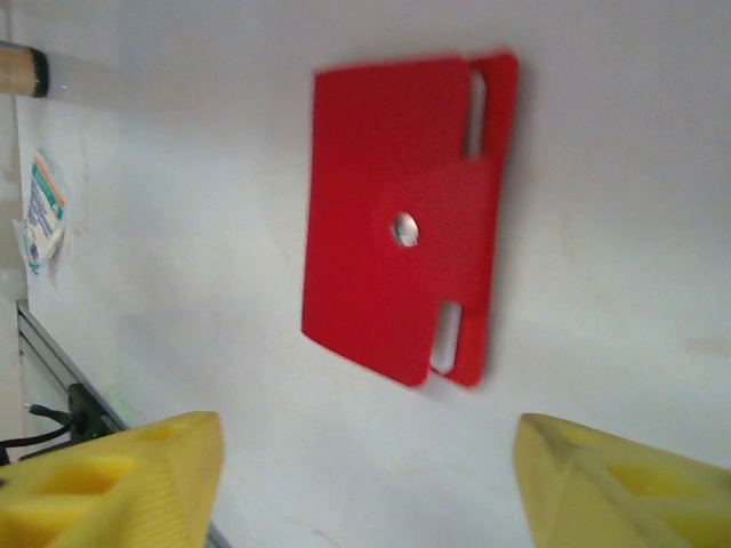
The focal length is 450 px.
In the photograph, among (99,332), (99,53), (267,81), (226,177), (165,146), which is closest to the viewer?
(267,81)

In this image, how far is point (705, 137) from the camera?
108mm

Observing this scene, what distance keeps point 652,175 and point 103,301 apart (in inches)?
15.87

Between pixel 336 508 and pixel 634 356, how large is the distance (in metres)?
0.15

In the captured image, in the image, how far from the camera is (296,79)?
0.20 m

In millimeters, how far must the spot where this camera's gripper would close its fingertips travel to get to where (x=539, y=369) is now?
72

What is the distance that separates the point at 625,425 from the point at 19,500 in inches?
5.46

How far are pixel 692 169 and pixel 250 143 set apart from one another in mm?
183

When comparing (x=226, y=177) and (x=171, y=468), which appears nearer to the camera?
(x=171, y=468)

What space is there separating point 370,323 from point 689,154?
0.348 feet

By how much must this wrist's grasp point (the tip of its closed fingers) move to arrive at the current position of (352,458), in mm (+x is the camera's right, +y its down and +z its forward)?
(-6, 50, 108)

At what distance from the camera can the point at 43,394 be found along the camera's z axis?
54.5 centimetres

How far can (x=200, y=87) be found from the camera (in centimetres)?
24.8

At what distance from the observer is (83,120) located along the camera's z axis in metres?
0.37

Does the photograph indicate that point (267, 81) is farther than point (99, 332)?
No

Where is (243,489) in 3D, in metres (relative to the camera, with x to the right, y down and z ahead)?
(-0.072, 0.129, 0.267)

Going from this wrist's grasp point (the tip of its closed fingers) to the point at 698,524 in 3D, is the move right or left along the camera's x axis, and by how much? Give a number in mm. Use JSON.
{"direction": "right", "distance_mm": 43}

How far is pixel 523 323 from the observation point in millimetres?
143

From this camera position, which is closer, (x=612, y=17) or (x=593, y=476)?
(x=593, y=476)

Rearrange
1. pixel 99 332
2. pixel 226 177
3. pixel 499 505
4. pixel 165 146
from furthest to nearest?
pixel 99 332 → pixel 165 146 → pixel 226 177 → pixel 499 505

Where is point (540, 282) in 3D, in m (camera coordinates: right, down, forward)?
(0.055, 0.003, 0.138)

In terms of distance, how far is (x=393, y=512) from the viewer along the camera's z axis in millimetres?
189

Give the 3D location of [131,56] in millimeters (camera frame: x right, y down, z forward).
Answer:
(-155, -146, 298)

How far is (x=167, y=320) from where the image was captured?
0.31m

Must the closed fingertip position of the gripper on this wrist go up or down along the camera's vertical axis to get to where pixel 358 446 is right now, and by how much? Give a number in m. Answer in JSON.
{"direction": "down", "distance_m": 0.043}

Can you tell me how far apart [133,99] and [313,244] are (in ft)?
0.70

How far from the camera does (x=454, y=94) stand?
13.2cm
